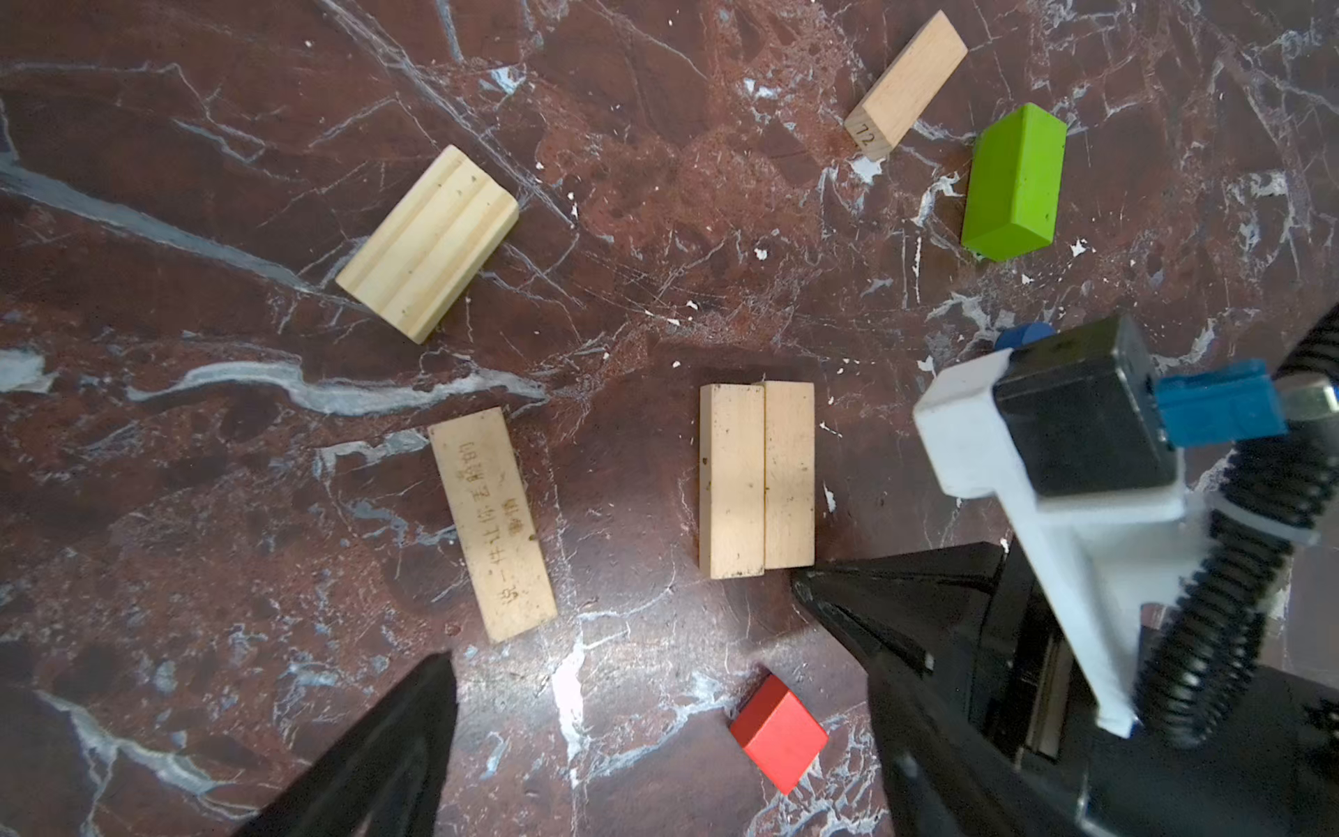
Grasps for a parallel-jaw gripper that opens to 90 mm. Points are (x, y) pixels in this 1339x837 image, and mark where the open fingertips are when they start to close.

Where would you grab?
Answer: [[674, 500], [819, 492]]

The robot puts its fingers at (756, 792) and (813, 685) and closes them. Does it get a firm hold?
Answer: Yes

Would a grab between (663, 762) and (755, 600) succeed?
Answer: No

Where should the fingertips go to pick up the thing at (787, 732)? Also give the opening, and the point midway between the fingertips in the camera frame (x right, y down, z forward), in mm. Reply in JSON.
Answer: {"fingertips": [[734, 778], [810, 677]], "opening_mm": 52, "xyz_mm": [48, 130, 211]}

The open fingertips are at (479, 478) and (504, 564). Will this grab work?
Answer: No

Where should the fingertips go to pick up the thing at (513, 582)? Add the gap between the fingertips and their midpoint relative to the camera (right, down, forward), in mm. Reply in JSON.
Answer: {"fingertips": [[430, 543], [558, 498]], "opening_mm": 48, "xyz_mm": [-64, 36, 178]}

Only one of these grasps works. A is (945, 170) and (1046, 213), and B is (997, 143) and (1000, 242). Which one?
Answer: A

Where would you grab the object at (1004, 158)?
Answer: [[985, 270], [999, 112]]

